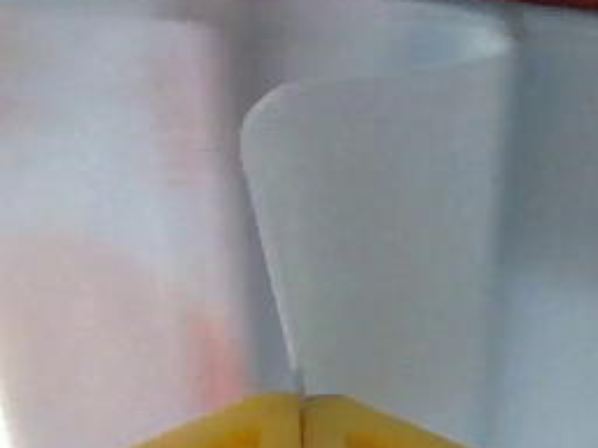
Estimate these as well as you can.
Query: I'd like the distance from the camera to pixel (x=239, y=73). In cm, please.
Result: 11.6 cm
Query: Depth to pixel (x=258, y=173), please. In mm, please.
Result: 121 mm
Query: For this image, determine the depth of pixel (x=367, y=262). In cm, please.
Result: 12.3 cm
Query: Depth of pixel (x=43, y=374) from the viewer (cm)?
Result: 16.0 cm
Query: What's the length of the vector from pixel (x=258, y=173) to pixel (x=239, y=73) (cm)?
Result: 1.4 cm
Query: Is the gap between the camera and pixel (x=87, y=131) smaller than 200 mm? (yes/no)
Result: yes
